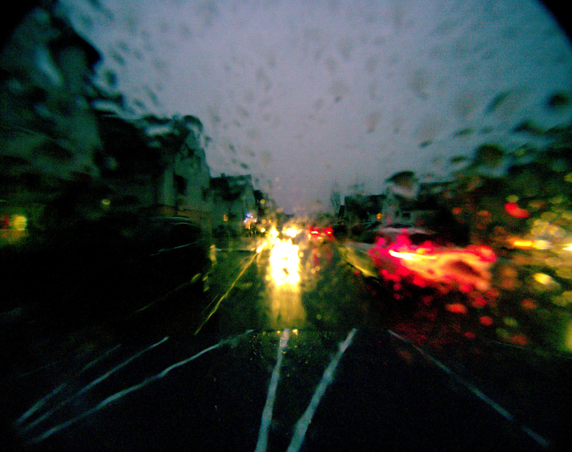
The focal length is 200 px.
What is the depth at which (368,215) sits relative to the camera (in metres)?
52.0

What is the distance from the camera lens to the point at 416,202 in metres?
34.5

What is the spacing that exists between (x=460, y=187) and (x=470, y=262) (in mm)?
6304

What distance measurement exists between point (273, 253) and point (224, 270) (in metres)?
5.34

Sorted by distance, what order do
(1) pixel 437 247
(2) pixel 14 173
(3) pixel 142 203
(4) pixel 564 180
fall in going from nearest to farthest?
(1) pixel 437 247 → (2) pixel 14 173 → (3) pixel 142 203 → (4) pixel 564 180

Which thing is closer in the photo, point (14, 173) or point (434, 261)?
point (434, 261)

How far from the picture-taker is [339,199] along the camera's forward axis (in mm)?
24316

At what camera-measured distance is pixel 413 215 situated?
1343 inches

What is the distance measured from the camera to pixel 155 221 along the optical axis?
11.6m

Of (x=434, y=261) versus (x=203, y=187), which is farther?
(x=203, y=187)

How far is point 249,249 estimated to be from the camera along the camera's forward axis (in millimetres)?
13484

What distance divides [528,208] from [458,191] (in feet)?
59.8

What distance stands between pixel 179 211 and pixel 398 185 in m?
37.9

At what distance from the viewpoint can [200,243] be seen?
4.95 metres

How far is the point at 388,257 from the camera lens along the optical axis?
4.45 metres

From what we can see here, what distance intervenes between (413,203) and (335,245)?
1036 inches

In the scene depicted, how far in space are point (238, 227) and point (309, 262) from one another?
2488cm

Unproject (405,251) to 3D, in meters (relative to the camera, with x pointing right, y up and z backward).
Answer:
(2.38, -0.46, -4.03)

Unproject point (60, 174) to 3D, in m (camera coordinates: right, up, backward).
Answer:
(-6.74, 1.61, -5.97)

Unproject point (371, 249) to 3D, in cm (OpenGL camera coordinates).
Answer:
(230, -58, -546)

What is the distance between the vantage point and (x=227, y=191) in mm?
32795

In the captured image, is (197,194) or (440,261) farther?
(197,194)

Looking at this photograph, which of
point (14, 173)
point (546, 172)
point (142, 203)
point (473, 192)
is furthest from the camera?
point (546, 172)
